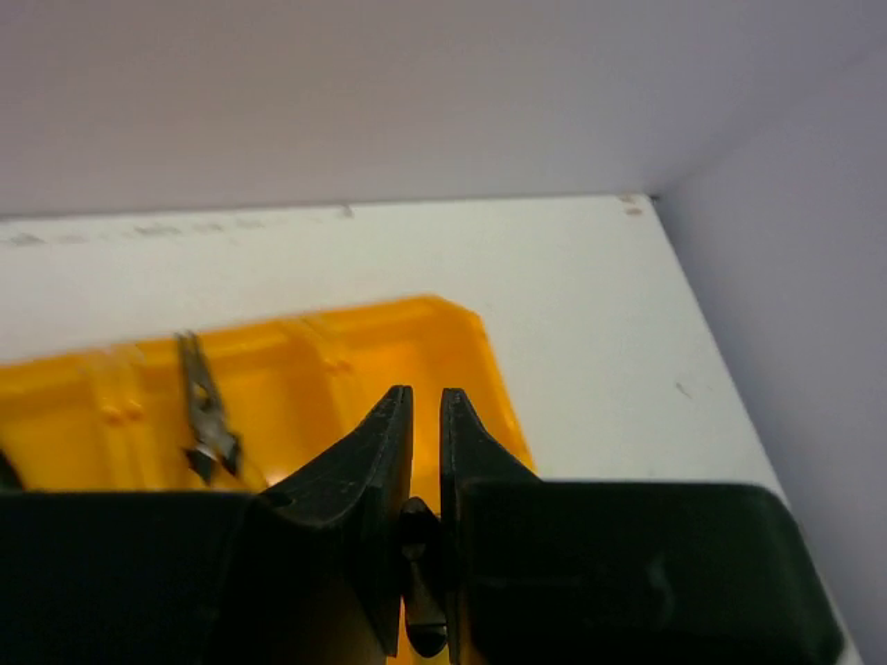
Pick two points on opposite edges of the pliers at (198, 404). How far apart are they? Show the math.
True span ≈ 8.1 cm
Endpoints: (176, 337), (217, 462)
Span in the image = sqrt((217 - 176)^2 + (462 - 337)^2) = 132 px
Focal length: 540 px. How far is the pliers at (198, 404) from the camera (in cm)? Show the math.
Depth = focal length * true span / span in the image = 540 * 8.1 / 132 = 33.1 cm
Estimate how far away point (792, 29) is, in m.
0.47
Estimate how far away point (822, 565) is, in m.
0.67
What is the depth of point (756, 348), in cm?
69.0
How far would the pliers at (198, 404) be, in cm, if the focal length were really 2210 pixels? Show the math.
Depth = focal length * true span / span in the image = 2210 * 8.1 / 132 = 135.6 cm
